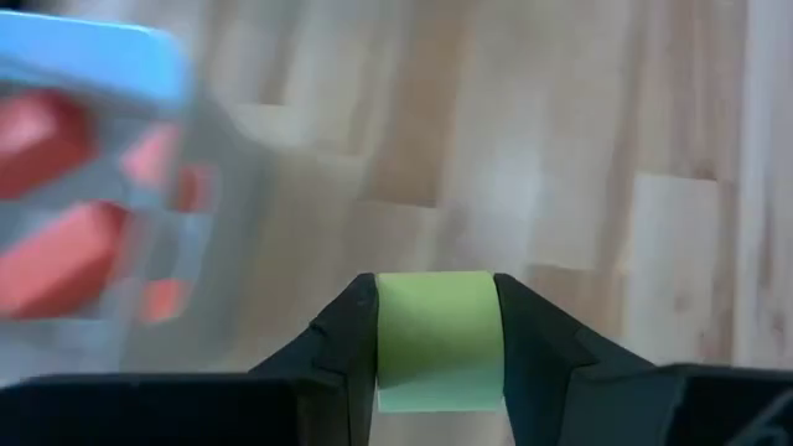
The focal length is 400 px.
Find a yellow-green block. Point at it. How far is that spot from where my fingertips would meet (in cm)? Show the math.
Where the fingertips would meet: pixel (436, 297), depth ≈ 11.0 cm
Yellow-green block: pixel (439, 320), depth ≈ 8.7 cm
Ahead = object depth − fingertip depth = 8.7 − 11.0 = -2.3 cm
Right of the fingertips ≈ -0.1 cm
Down from the fingertips ≈ 0.1 cm
Distance = √(ahead² + right² + down²) = √((-2.3)² + (-0.1)² + 0.1²) = 2.3 cm
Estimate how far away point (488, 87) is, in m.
0.20
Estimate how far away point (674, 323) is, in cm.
16.6
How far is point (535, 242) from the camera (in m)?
0.18
